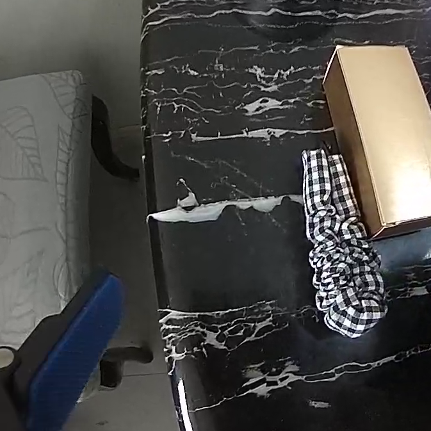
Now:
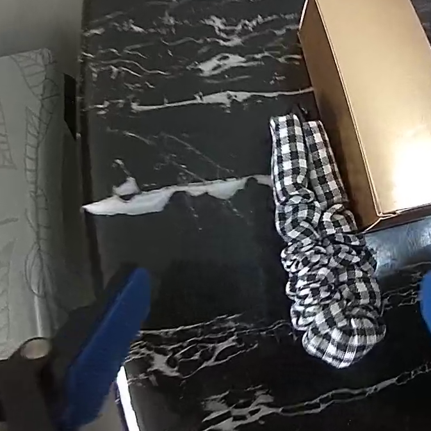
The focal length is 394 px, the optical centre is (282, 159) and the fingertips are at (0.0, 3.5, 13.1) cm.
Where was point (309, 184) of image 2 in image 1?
[332, 202]
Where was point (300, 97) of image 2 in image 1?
[324, 134]
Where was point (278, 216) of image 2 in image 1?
[308, 225]
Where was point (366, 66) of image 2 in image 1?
[376, 113]
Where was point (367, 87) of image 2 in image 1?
[376, 129]
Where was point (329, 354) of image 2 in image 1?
[345, 327]
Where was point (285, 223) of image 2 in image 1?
[314, 230]
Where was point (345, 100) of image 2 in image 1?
[359, 139]
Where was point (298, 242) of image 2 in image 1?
[324, 244]
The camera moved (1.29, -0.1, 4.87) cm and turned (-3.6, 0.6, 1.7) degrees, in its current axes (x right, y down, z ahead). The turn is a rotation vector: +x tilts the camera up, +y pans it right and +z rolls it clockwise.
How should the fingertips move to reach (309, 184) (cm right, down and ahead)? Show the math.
In image 1: (332, 202)
Lens distortion: too large to triangulate
Depth by eye ~ 14.4 cm
Right of the camera = (x - centre x) * depth / focal length = (309 - 282) * 14.4 / 394 = 1.0 cm
Down from the camera = (y - centre y) * depth / focal length = (184 - 159) * 14.4 / 394 = 0.9 cm
Offset = (right, down, depth) - fingertips = (1.0, 0.9, 14.4) - (0.0, 3.5, 13.1) = (1.0, -2.6, 1.3) cm
Between the fingers? no
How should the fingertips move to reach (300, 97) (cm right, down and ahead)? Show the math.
In image 1: (324, 134)
Lens distortion: small
With the camera's turn undone = (324, 134) rotated by (3.6, -0.6, -1.7) degrees = (319, 108)
Parallax in x = 319 - 300 = 19 px
Pixels from centre = 319 - 282 = 37 px
Depth = (focal length * move right - pixels from centre * move ahead) / parallax = (394 * 1.29 - 37 * 4.87) / 19 = (508.26 - 180.19) / 19 = 328.07 / 19 = 17.3 cm
Right of the camera = (x - centre x) * depth / focal length = (300 - 282) * 17.3 / 394 = 0.8 cm
Down from the camera = (y - centre y) * depth / focal length = (97 - 159) * 17.3 / 394 = -2.7 cm
Offset = (right, down, depth) - fingertips = (0.8, -2.7, 17.3) - (0.0, 3.5, 13.1) = (0.8, -6.2, 4.2) cm
Between the fingers? no
